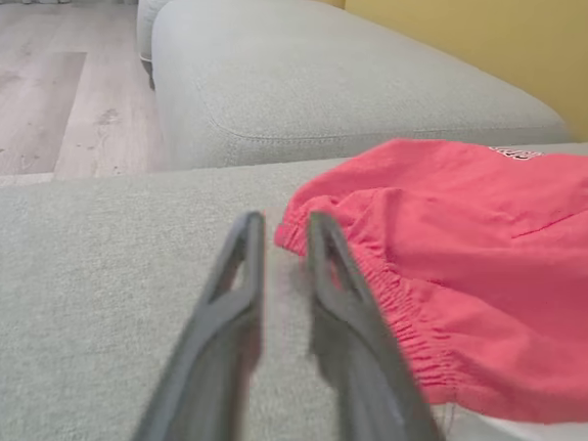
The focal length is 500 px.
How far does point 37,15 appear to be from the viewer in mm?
2673

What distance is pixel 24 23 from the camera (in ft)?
8.25

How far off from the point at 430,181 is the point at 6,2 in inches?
139.59

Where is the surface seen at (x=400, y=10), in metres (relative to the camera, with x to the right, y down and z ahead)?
(0.274, -0.541, 1.261)

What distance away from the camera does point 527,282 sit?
222 millimetres

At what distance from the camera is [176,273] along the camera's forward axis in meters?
0.27

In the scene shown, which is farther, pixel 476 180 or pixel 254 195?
pixel 254 195

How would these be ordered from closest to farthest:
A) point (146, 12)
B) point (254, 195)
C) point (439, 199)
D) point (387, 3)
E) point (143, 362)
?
point (143, 362)
point (439, 199)
point (254, 195)
point (387, 3)
point (146, 12)

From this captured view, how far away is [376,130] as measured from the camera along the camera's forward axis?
62.5cm

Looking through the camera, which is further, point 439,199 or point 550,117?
point 550,117

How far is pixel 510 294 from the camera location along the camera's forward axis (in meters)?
0.22

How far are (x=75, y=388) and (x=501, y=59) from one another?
937mm

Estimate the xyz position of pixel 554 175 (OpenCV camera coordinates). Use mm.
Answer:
(165, -29, 317)

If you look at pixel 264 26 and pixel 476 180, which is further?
pixel 264 26

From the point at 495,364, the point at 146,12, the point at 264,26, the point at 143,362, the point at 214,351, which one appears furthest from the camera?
the point at 146,12

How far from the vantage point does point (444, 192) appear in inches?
12.40

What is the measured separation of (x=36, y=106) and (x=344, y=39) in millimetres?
1053

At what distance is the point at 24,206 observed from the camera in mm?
340

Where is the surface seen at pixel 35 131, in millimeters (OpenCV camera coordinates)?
(-709, -244, 1335)

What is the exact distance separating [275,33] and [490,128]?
17.51 inches

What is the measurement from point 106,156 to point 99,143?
8.5 cm

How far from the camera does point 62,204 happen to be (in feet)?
1.13

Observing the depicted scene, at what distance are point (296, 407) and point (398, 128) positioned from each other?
48.7 centimetres
